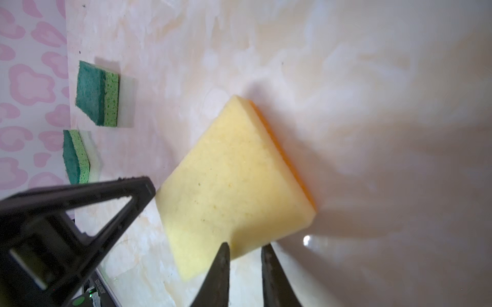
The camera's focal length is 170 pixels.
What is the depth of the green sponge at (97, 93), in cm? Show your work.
Actual size ≈ 7.0 cm
Endpoints: (95, 123), (99, 67)
Size in pixels = √((99 − 95)² + (123 − 67)²) = 56 px
Depth = focal length × actual size ÷ size in pixels = 170 × 7.0 ÷ 56 = 21.2 cm
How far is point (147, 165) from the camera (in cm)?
19.8
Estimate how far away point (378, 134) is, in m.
0.073
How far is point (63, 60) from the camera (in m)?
0.470
